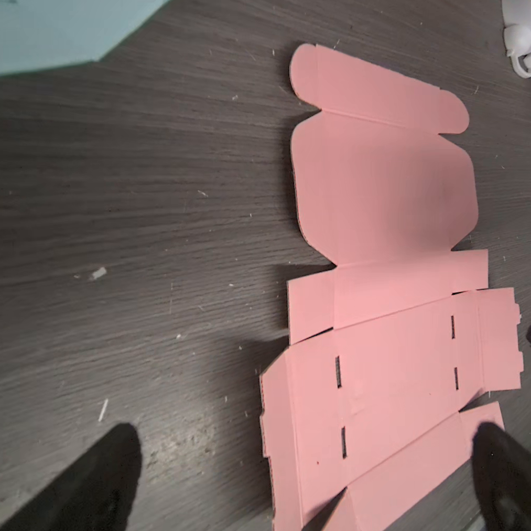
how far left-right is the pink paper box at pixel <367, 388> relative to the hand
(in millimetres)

50 mm right

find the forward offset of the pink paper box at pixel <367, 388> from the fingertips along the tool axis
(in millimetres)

121 mm

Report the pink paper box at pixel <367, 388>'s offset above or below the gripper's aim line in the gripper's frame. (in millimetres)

112 mm down

